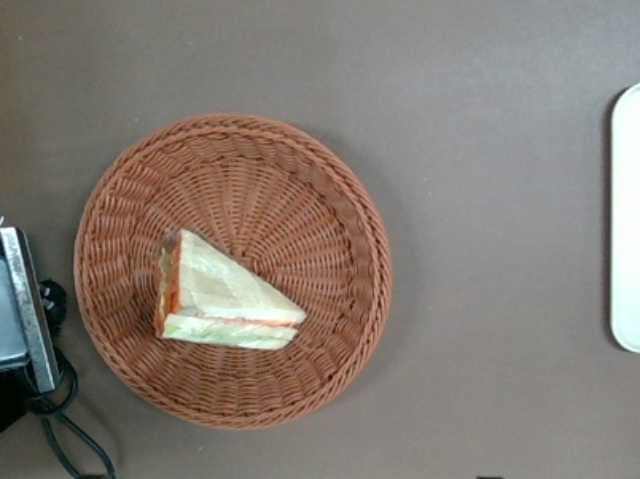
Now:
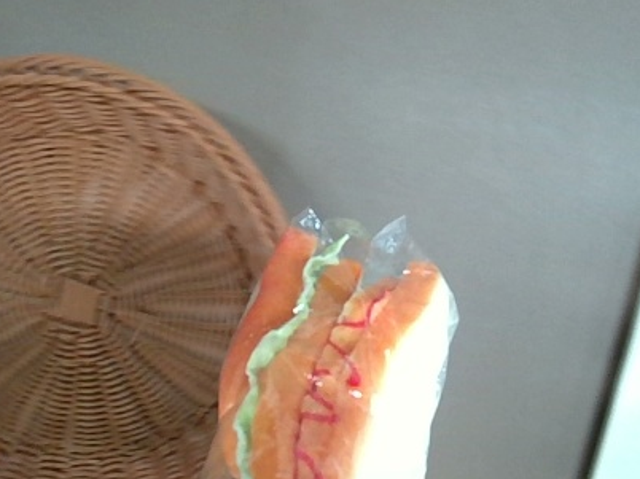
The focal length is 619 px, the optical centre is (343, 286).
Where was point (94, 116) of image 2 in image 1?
[218, 148]
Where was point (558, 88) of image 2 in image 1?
[513, 41]
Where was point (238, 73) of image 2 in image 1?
[298, 95]
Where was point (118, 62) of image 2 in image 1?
[221, 110]
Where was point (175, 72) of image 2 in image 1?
[258, 105]
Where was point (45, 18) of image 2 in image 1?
[169, 95]
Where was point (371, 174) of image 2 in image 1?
[402, 135]
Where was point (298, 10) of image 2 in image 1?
[326, 42]
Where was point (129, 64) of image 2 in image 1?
[228, 109]
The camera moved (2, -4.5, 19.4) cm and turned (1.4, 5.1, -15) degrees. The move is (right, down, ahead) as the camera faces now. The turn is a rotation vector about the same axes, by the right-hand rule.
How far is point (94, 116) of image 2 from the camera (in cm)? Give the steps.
In image 1: (218, 148)
Lens distortion: small
Corrected for the turn = (218, 148) rotated by (-1.4, -5.1, 15) degrees = (200, 126)
Disparity in x = 200 − 94 = 106 px
Pixels from centre = 200 − 343 = -143 px
Depth = (focal length × move right − pixels from centre × move ahead) / disparity = (619 × 2 − (-143) × 19.4) / 106 = (1238 − (-2774.2)) / 106 = 4012.2 / 106 = 37.9 cm
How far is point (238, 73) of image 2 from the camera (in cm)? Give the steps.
In image 1: (298, 95)
Lens distortion: small
Corrected for the turn = (298, 95) rotated by (-1.4, -5.1, 15) degrees = (293, 98)
Disparity in x = 293 − 238 = 55 px
Pixels from centre = 293 − 343 = -50 px
Depth = (focal length × move right − pixels from centre × move ahead) / disparity = (619 × 2 − (-50) × 19.4) / 55 = (1238 − (-970)) / 55 = 2208 / 55 = 40.1 cm
